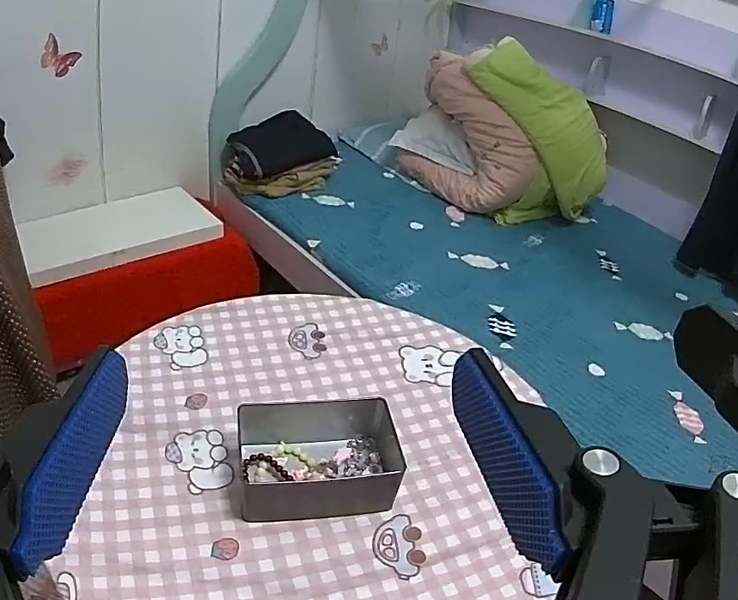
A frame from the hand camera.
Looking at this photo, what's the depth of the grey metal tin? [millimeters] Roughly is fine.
447 mm or so.
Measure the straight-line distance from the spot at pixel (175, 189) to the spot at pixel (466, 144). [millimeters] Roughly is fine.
Roughly 973 mm.
